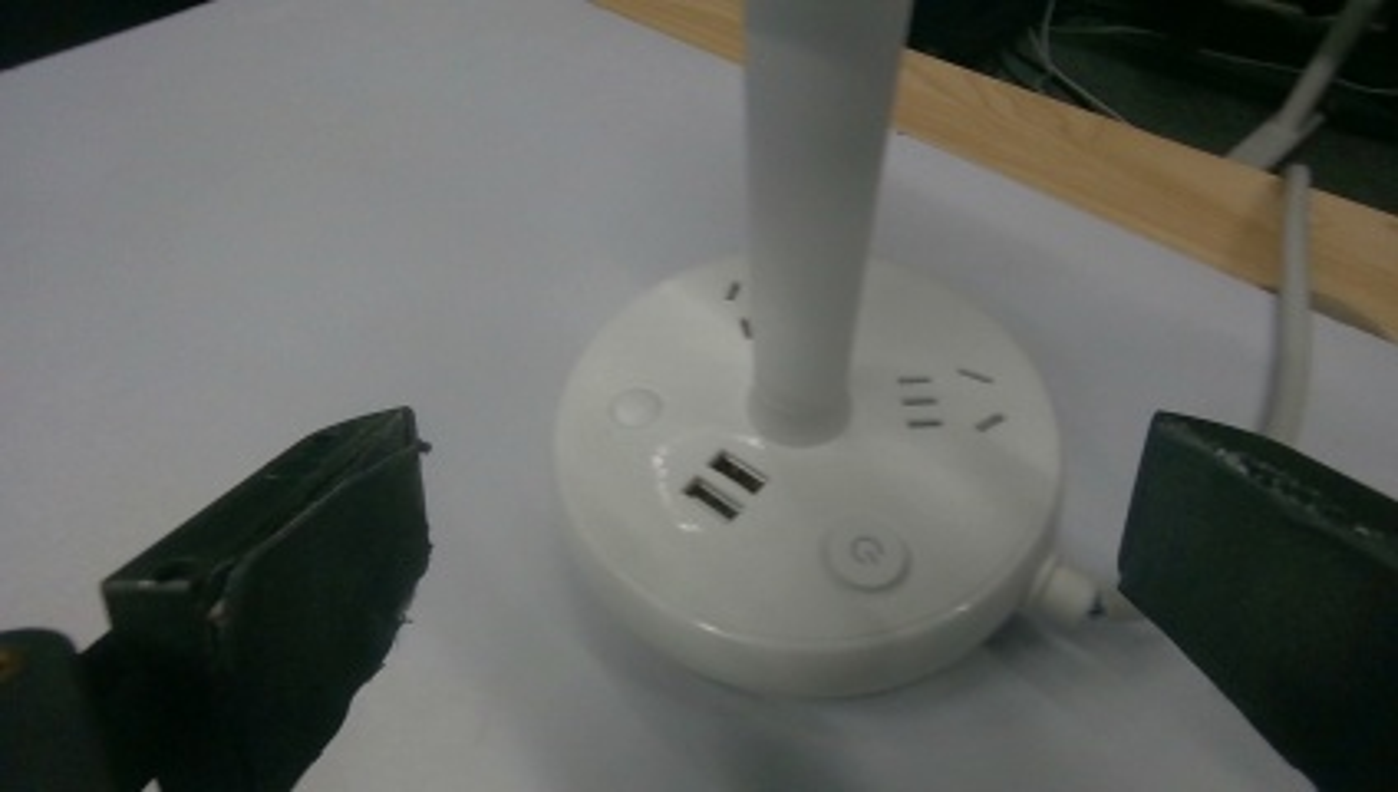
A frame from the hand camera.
Q: If you rotated this photo by 180 degrees, would the small round button seen at (865,549) be the lower of the two, compared with the tapered stem seen at (822,41)?
A: No
Q: Which of the small round button seen at (865,549) or the tapered stem seen at (822,41) would a wiper moving downward from the image's top border reach sooner?
A: The tapered stem
